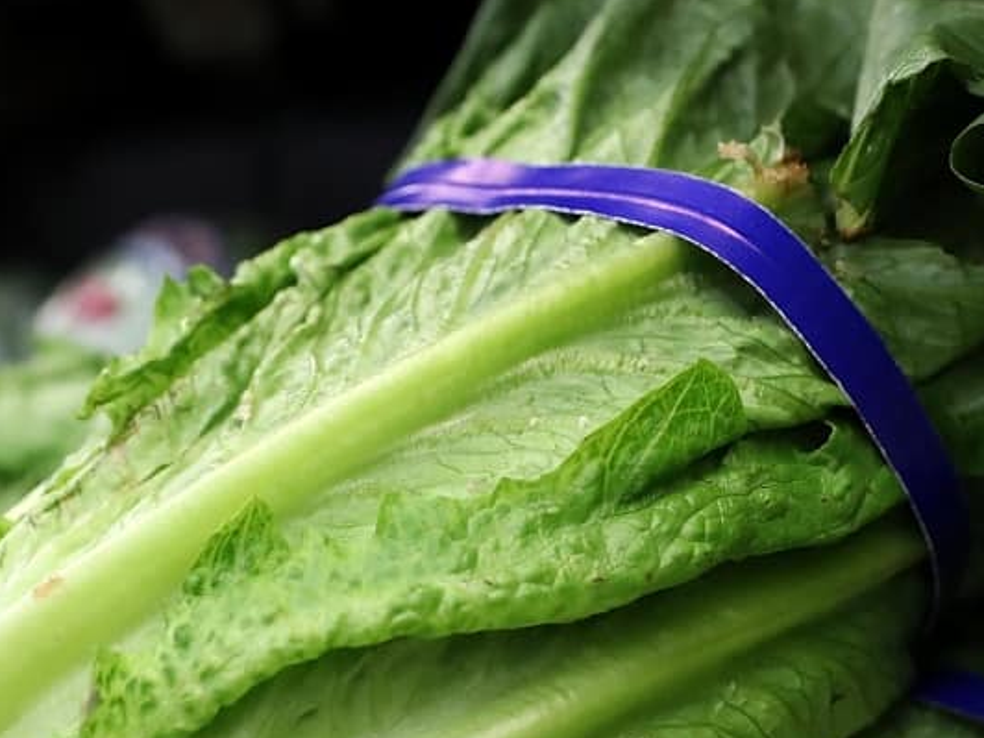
the blue plastic band @ (757, 269) depth from viewpoint ... 32.9 centimeters
depth of the wrapped lettuce bundle @ (504, 507) ... 30.6 centimeters
